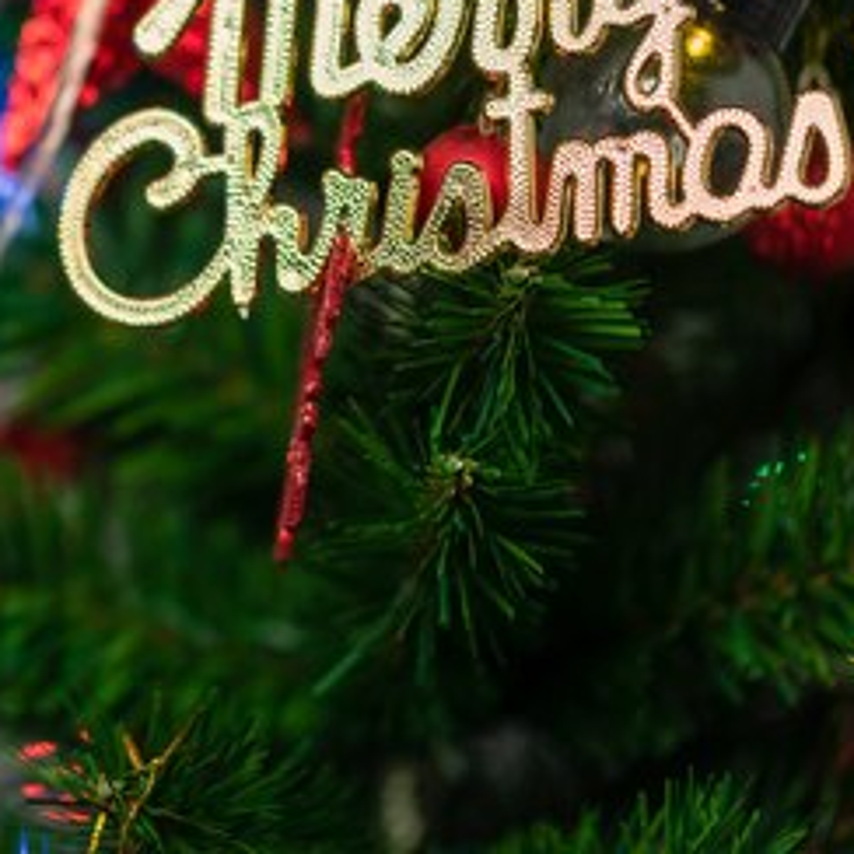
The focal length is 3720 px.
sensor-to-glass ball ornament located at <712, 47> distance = 62 cm
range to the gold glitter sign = 61 cm
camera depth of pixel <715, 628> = 68 cm
